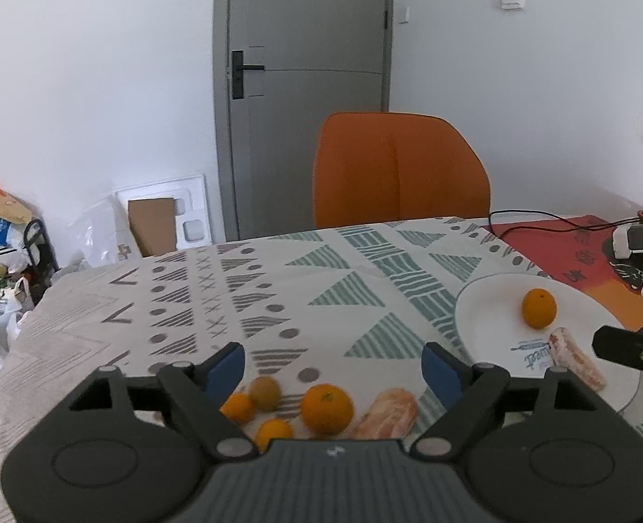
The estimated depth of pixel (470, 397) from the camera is 7.6 cm.
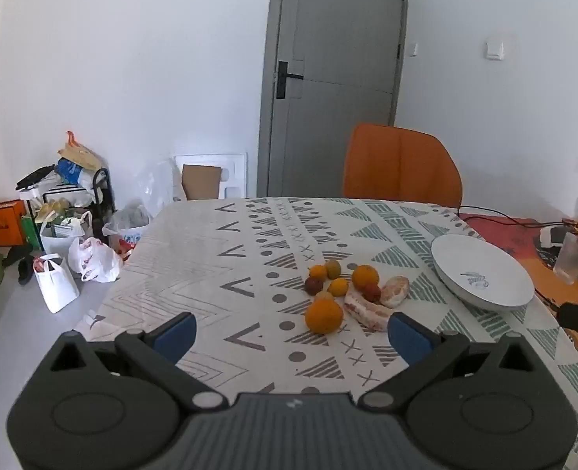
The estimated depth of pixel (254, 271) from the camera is 41.1 cm.
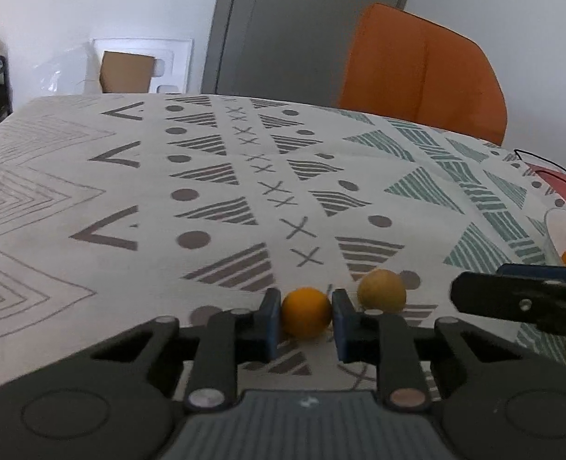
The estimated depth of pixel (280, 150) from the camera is 29.2 cm.
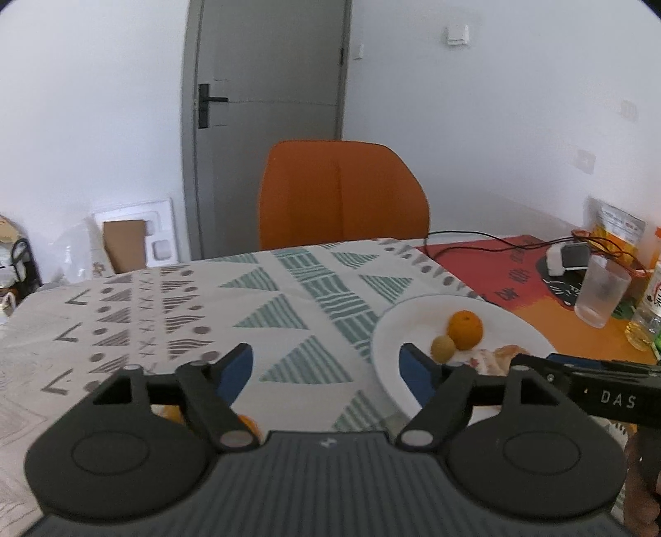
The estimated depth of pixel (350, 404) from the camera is 24.3 cm.
